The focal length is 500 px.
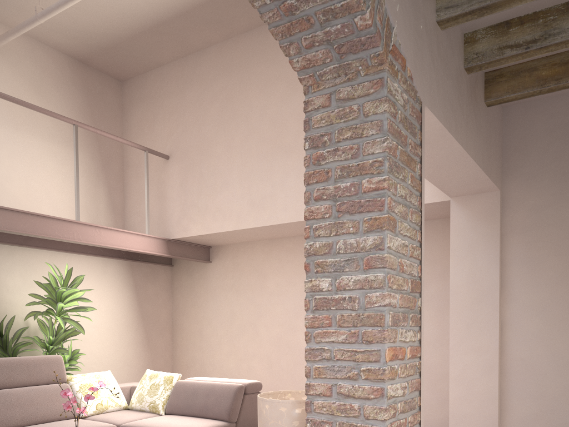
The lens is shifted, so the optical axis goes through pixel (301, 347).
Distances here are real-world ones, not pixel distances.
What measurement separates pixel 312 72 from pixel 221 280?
14.6ft

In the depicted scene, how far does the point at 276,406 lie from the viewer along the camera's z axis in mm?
2432

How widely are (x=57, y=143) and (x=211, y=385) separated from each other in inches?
133

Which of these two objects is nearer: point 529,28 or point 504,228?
point 529,28

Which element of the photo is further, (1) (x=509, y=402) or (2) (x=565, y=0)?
(1) (x=509, y=402)

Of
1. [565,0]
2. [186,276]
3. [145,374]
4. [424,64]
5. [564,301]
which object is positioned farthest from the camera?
[186,276]

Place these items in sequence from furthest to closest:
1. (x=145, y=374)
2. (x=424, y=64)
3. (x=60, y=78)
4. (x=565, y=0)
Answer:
(x=60, y=78), (x=145, y=374), (x=565, y=0), (x=424, y=64)

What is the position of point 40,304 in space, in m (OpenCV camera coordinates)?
(-2.77, -0.46, 5.35)

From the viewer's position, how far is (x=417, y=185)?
232 centimetres

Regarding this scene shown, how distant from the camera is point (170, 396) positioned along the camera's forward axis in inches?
186

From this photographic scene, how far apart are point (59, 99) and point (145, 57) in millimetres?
1064

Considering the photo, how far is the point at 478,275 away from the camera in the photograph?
4.02 m

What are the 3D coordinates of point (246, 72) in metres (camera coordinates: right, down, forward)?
(-0.57, -2.88, 5.26)

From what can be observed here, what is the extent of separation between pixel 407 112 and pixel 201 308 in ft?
15.7

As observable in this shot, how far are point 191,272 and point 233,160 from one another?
1.80 metres

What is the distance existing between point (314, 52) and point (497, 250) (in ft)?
7.99

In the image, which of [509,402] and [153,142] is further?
[153,142]

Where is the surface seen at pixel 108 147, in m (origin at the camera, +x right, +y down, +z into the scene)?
(-2.35, -2.44, 6.14)

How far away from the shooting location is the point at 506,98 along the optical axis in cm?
336

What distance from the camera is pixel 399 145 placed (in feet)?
7.02

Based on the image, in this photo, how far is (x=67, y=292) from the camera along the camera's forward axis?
4797mm

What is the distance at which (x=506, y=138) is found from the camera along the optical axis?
12.9 ft

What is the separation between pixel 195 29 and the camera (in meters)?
5.19
